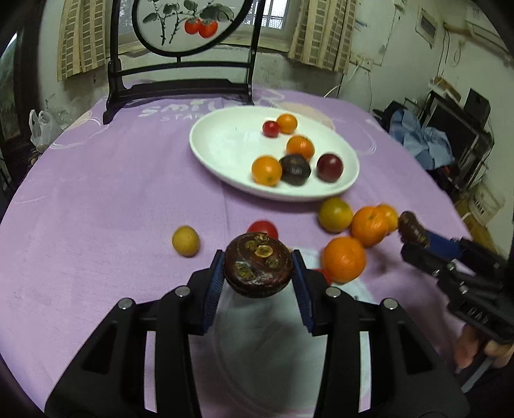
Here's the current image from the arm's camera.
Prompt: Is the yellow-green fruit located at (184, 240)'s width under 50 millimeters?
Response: Yes

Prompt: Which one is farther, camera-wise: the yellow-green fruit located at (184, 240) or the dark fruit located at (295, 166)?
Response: dark fruit

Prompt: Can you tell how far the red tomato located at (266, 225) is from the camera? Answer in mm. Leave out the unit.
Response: 175

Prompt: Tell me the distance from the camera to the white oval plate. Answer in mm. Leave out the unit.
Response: 303

